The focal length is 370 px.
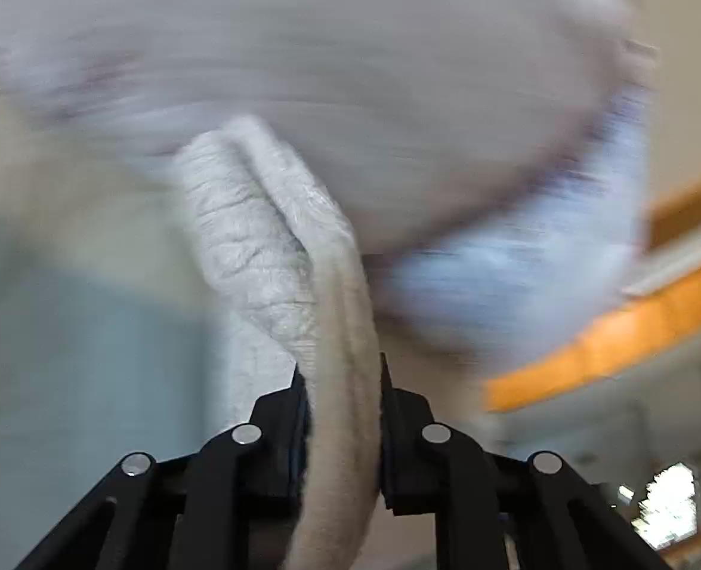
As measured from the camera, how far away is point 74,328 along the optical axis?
131 mm

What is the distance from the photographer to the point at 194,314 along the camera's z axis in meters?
0.199

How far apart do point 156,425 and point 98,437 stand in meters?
0.032

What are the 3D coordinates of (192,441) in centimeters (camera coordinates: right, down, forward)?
(-8.1, 8.1, 16.5)

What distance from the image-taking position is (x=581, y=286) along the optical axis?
404 millimetres

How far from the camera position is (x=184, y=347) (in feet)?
0.605

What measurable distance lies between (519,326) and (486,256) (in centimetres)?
13.4

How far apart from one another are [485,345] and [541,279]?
0.120 metres

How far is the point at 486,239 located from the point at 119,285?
12.26 inches

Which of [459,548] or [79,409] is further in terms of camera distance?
[79,409]

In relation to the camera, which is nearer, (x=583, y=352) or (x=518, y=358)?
(x=518, y=358)

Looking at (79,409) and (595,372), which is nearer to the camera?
(79,409)

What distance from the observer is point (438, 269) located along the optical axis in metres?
0.356

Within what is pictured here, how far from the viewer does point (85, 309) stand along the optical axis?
5.48 inches

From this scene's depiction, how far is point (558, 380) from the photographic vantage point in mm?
1780

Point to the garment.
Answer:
[286,244]

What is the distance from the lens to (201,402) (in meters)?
0.181

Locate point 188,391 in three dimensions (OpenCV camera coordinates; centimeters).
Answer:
(-8.6, 5.7, 17.6)
